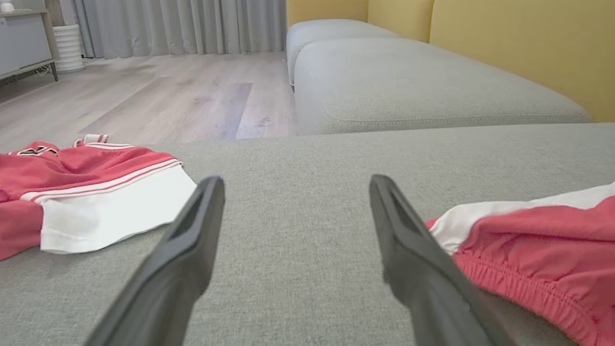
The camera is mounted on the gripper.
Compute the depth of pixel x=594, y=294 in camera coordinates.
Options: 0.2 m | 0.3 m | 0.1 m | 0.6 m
0.2 m

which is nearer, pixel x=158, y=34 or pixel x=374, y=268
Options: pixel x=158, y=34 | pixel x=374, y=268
pixel x=374, y=268

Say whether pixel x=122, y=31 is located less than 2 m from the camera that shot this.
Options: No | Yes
No

